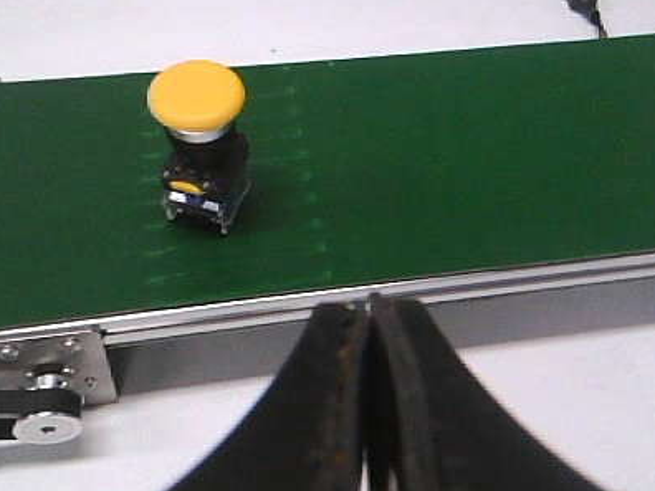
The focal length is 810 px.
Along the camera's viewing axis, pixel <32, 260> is 14.2 in out.
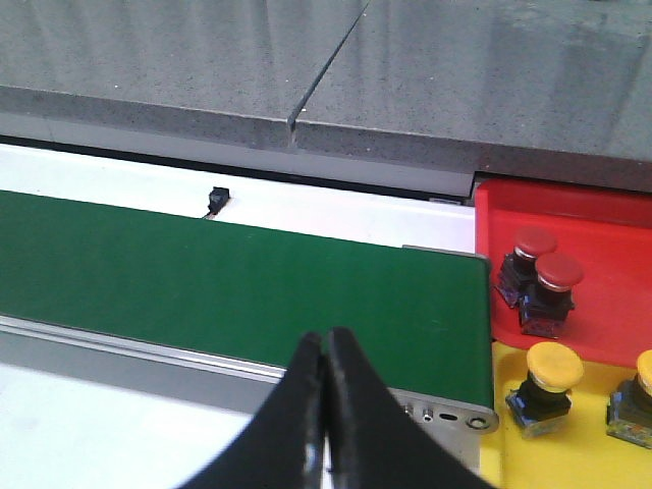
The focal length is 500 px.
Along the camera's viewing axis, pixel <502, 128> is 22.7 in out.
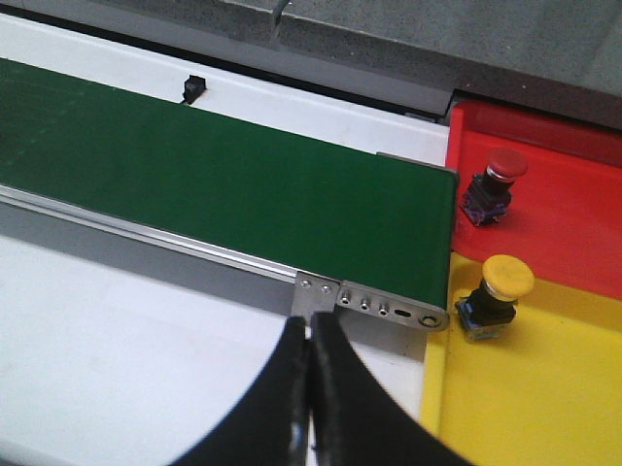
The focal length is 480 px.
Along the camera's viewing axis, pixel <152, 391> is 13.7 in out.
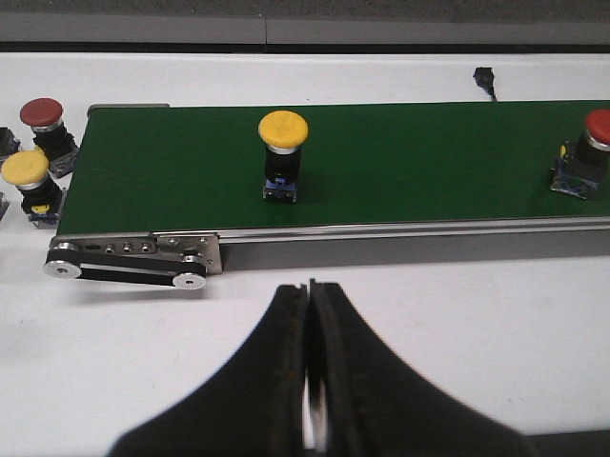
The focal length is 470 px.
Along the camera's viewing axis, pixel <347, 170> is 17.0 in out.
